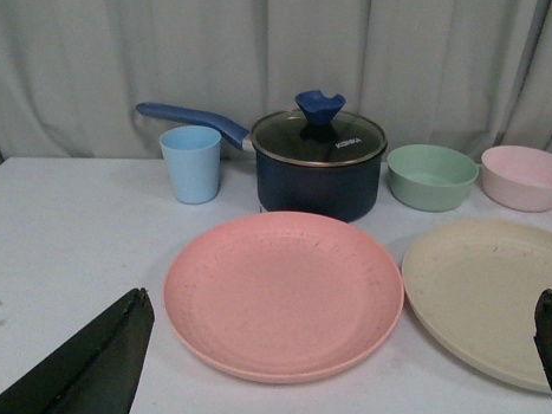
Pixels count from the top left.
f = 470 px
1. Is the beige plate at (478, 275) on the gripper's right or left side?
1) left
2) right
2
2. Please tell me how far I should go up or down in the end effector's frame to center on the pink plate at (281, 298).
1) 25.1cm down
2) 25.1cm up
1
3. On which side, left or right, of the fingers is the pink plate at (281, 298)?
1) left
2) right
1
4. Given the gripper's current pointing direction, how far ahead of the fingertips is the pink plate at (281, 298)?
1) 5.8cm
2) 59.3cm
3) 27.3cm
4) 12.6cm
3
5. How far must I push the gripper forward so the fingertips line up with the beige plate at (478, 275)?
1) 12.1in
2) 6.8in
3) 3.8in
1
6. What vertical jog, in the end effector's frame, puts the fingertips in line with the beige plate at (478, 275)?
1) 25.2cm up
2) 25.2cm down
2
